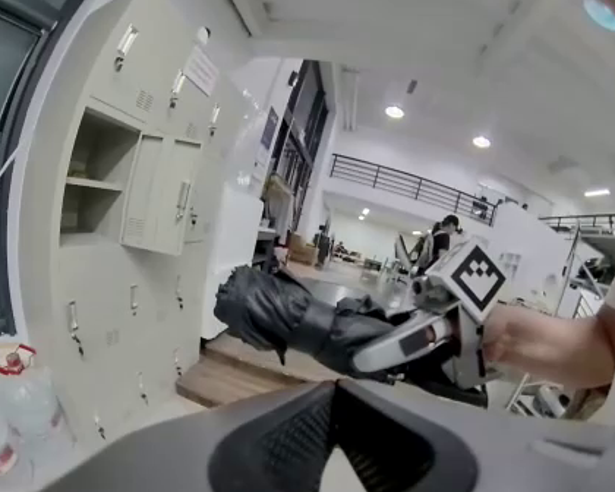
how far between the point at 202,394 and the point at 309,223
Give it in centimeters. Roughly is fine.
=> Approximately 494 cm.
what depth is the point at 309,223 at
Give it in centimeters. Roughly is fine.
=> Approximately 575 cm.
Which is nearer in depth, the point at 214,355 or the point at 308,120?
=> The point at 214,355.
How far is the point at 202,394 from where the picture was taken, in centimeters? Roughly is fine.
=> Approximately 107 cm.
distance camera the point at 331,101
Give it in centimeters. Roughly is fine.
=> Approximately 552 cm.
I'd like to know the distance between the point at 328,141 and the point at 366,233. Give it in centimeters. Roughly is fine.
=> Approximately 279 cm.
